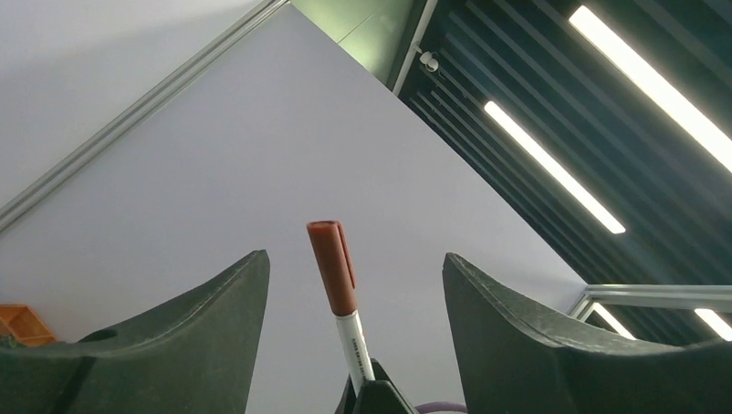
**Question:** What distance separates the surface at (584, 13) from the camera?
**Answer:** It's about 1.663 m away.

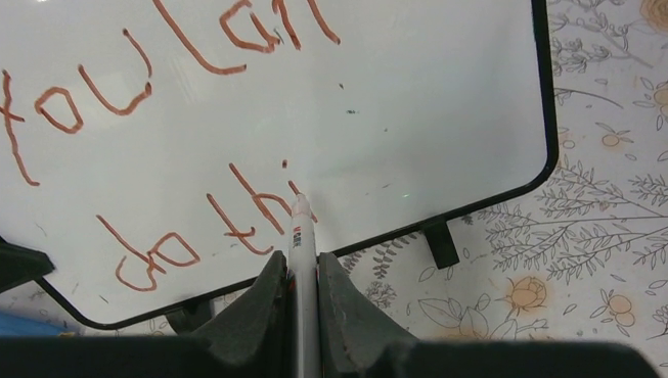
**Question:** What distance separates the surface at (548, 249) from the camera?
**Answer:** It's about 0.256 m away.

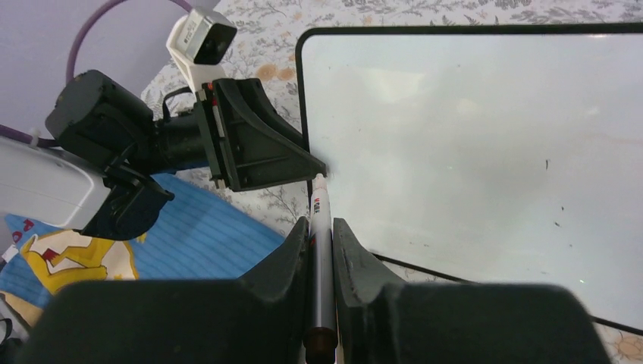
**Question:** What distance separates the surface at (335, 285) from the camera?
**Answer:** It's about 0.098 m away.

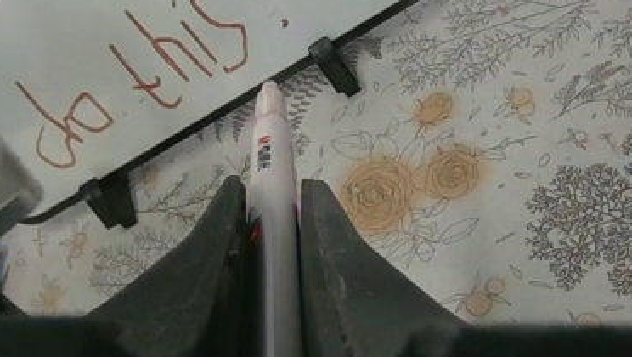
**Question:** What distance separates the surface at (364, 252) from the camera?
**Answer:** It's about 0.106 m away.

